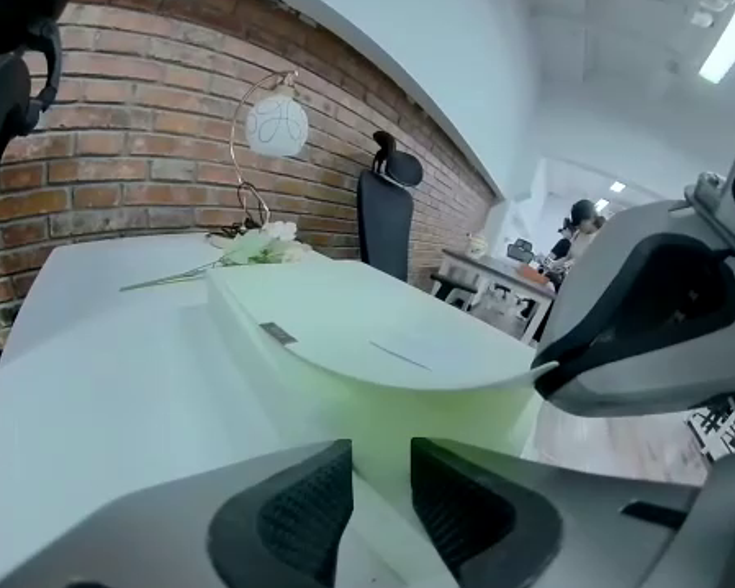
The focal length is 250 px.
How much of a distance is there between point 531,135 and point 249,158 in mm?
3039

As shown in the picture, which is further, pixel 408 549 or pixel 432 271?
pixel 432 271

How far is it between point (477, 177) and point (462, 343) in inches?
88.41

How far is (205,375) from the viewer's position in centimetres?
18.4

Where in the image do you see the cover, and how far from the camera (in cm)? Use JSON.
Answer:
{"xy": [362, 336], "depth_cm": 16.3}

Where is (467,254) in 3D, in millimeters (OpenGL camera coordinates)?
(684, 281, -1628)

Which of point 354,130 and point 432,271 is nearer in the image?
point 354,130

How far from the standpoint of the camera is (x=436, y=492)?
7.0cm

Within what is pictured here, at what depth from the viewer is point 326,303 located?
0.199 metres

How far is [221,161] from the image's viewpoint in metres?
0.591

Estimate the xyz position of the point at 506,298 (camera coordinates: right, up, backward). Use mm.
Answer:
(2203, -44, -3592)

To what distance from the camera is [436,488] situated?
70 millimetres

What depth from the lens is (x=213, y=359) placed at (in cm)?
20.4

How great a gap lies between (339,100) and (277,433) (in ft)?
3.275

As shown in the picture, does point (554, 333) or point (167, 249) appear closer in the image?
point (554, 333)

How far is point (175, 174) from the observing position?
0.515 m

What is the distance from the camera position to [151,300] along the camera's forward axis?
263mm

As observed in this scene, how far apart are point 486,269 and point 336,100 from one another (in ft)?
4.130
